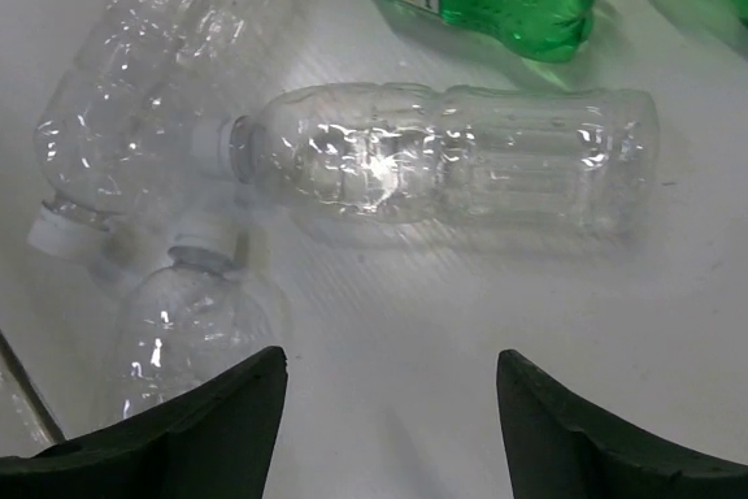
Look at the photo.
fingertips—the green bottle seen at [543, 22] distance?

178 mm

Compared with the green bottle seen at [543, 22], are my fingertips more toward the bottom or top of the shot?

bottom

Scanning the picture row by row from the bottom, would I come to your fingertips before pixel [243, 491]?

no

